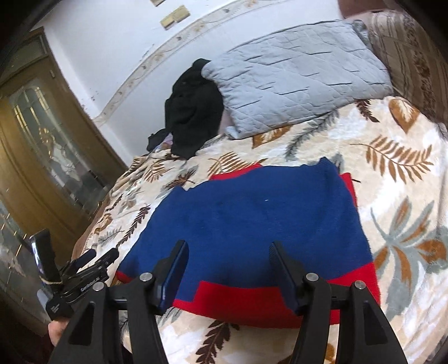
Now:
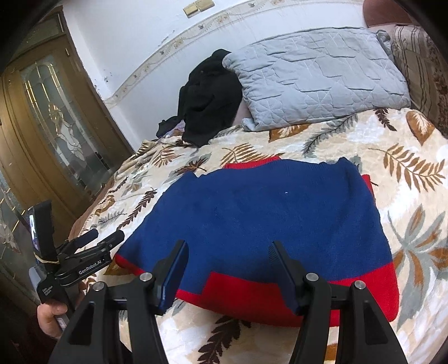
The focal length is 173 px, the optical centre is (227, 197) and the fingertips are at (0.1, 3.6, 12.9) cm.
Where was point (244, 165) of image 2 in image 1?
[228, 175]
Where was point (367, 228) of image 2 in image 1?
[345, 228]
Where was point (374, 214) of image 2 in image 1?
[353, 213]
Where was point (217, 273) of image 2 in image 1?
[206, 282]
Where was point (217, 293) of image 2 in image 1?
[207, 300]
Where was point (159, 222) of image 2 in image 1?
[153, 237]
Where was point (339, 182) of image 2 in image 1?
[318, 184]
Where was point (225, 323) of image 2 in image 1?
[217, 327]
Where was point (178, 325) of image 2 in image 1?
[177, 331]
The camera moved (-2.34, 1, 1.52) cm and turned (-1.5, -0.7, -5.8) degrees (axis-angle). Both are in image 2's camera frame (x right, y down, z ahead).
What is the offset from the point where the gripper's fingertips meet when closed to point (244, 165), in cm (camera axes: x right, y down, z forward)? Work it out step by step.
In image 1: (228, 175)
Lens distortion: too large to triangulate
Depth: about 35.6 cm
Right of the camera: about 3.7 cm
Down from the camera: about -6.6 cm
From the fingertips = (right, down, depth) - fingertips = (3.7, -6.6, 35.6) - (0.1, 3.6, 12.9) = (3.6, -10.2, 22.7) cm
Would the fingertips close on that exact spot? no
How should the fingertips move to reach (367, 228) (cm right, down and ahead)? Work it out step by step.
In image 1: (345, 228)
Lens distortion: too large to triangulate
Depth: about 13.6 cm
Right of the camera: about 14.9 cm
Down from the camera: about 3.3 cm
From the fingertips = (right, down, depth) - fingertips = (14.9, 3.3, 13.6) - (0.1, 3.6, 12.9) = (14.8, -0.3, 0.7) cm
Would the fingertips close on that exact spot? no
